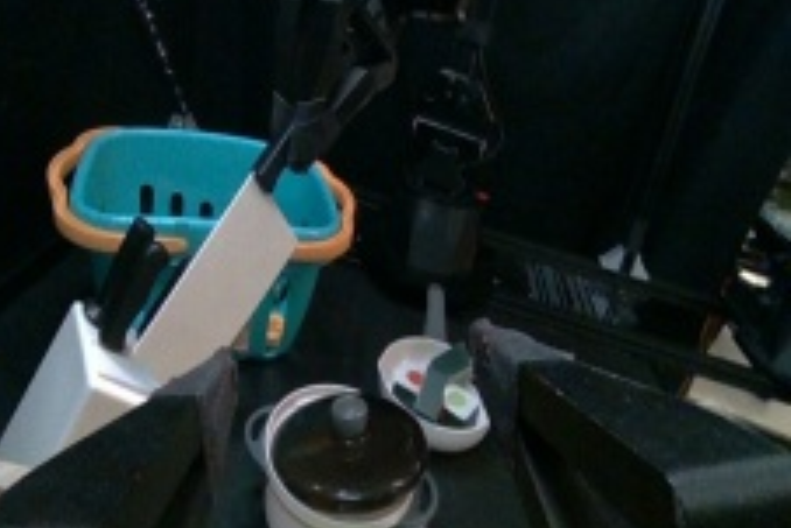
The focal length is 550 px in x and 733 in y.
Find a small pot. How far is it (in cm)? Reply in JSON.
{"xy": [348, 477], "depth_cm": 32.3}
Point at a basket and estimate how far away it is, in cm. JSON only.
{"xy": [183, 183], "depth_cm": 51.9}
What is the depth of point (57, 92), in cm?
53.1
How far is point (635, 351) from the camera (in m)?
0.60
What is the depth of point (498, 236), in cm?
71.5
